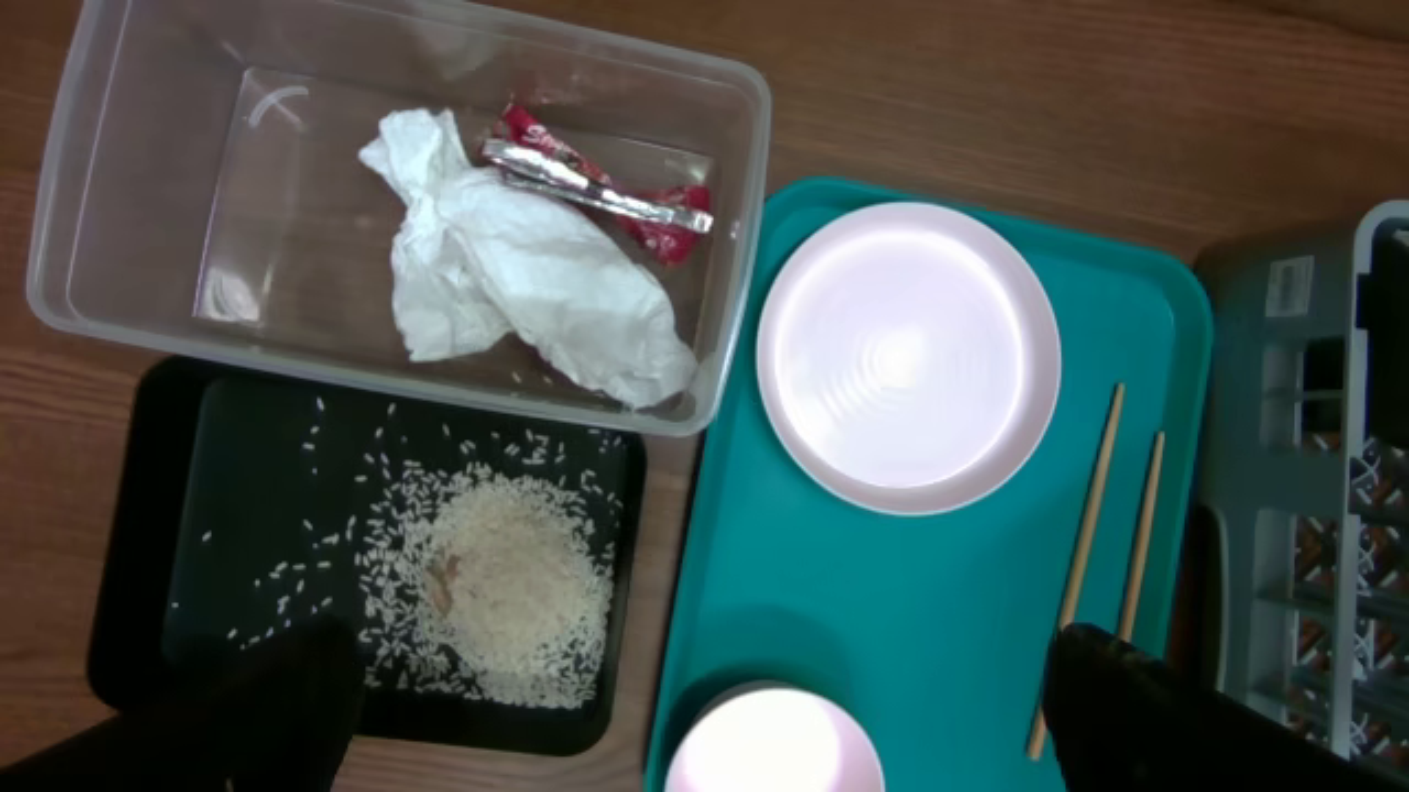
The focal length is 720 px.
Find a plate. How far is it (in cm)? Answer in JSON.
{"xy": [908, 326], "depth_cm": 44.4}
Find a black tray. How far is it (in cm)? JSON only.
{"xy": [159, 641], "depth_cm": 39.9}
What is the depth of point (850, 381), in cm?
44.0
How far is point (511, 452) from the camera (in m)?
0.422
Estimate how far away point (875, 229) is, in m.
0.432
